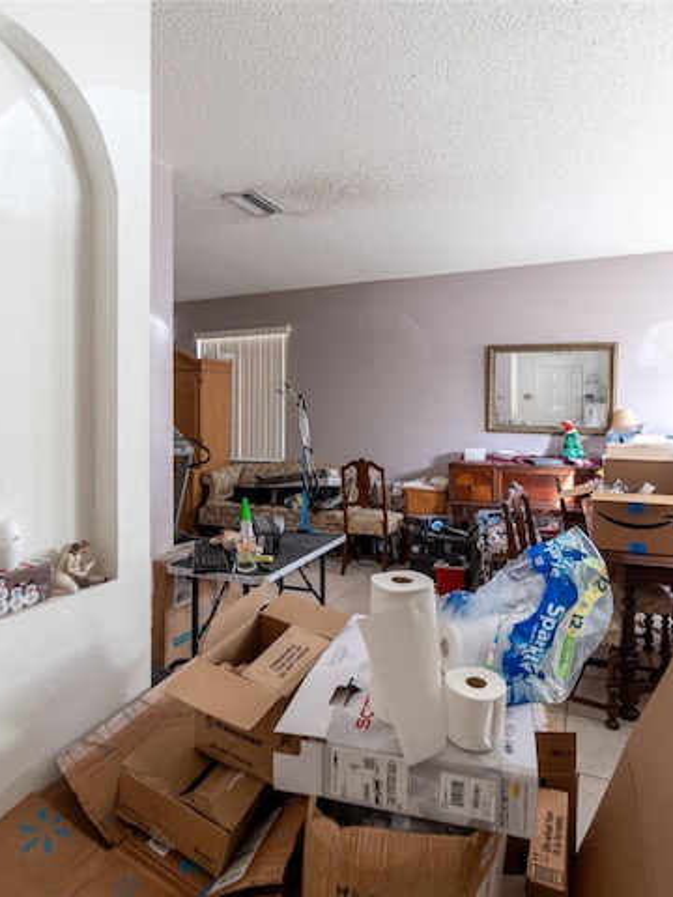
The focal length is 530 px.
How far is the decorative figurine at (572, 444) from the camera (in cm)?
448.8
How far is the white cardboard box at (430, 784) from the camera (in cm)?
91.1
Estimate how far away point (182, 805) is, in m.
1.041
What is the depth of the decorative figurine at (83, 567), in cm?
122.4
